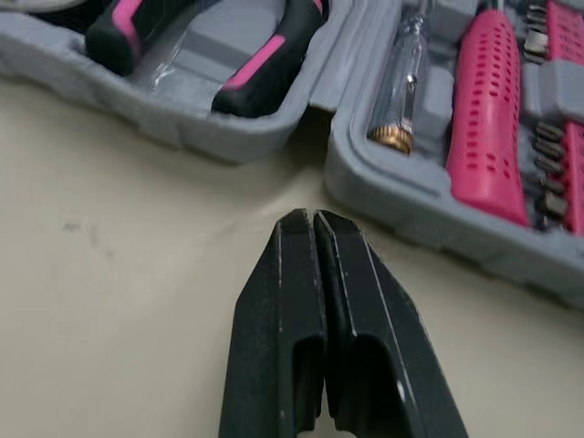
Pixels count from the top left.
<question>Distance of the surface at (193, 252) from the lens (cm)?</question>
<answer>9.1 centimeters</answer>
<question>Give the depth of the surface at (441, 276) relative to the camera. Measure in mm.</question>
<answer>98 millimeters</answer>
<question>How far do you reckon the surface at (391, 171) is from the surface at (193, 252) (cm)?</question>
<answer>5.3 centimeters</answer>
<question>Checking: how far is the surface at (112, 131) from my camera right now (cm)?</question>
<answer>9.8 centimeters</answer>
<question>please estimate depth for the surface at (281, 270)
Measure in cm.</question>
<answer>6.5 centimeters</answer>
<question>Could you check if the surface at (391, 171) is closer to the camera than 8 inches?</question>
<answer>Yes</answer>
